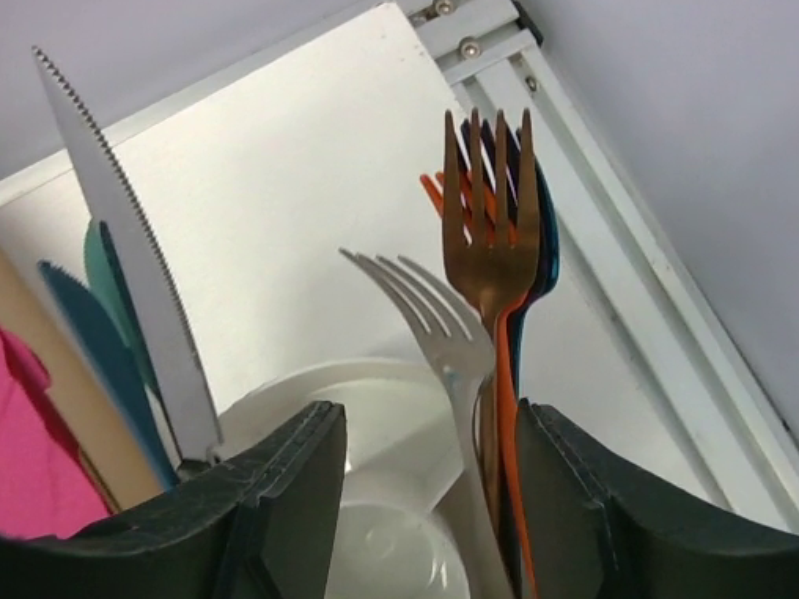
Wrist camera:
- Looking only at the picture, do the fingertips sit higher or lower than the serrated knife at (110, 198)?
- In the picture, the fingertips appear lower than the serrated knife at (110, 198).
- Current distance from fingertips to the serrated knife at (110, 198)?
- From the fingertips, the distance to the serrated knife at (110, 198) comes to 9.1 cm.
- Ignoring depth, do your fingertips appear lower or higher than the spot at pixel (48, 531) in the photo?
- In the photo, the fingertips appear higher than the spot at pixel (48, 531).
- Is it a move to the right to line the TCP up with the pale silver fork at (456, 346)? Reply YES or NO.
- YES
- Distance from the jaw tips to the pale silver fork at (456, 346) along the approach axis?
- In the pointing direction, the distance still to close between the jaws and the pale silver fork at (456, 346) is 3.1 cm.
